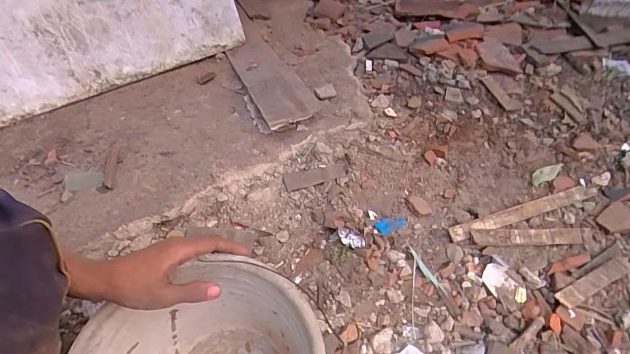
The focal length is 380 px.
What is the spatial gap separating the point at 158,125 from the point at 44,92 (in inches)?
11.99

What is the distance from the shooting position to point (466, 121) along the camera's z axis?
789 millimetres

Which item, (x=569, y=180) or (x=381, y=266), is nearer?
(x=381, y=266)

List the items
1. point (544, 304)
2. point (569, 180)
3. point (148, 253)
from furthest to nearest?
point (569, 180) > point (544, 304) > point (148, 253)

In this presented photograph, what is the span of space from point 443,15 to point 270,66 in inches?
21.45

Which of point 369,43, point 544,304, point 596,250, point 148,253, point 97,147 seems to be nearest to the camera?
point 148,253

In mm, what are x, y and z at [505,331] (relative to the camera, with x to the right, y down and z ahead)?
(268, 218, 530)

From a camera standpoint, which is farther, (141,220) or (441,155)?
(441,155)

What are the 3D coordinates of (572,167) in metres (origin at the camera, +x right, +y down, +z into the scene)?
(0.500, -0.018, 0.730)

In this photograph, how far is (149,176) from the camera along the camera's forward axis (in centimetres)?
70.0

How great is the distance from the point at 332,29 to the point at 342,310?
2.701 ft

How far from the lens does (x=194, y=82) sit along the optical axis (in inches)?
36.18

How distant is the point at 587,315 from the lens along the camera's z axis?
0.542 m

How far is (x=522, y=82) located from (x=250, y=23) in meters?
0.780

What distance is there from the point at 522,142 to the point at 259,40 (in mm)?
732

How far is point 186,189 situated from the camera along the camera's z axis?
0.666 metres

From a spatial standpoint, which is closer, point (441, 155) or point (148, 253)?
point (148, 253)

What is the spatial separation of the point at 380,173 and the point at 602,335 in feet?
1.329

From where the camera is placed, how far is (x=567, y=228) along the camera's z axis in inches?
24.68

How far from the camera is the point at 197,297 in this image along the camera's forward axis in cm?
39.7

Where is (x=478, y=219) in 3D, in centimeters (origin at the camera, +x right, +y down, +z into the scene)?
(27.4, 7.1, 63.2)

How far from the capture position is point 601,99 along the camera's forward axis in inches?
32.75

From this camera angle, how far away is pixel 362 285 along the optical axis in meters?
0.586
